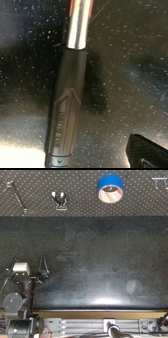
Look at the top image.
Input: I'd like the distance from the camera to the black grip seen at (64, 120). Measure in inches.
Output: 3.9 inches
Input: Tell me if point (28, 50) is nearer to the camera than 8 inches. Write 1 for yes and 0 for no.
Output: 1
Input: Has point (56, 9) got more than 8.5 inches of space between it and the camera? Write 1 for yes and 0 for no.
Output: 0
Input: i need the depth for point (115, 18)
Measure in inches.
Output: 3.8 inches
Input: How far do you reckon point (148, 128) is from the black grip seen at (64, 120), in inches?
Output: 2.3 inches
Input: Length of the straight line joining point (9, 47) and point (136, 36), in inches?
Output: 2.6 inches
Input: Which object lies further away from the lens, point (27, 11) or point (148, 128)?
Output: point (148, 128)
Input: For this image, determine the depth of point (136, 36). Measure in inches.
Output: 4.0 inches
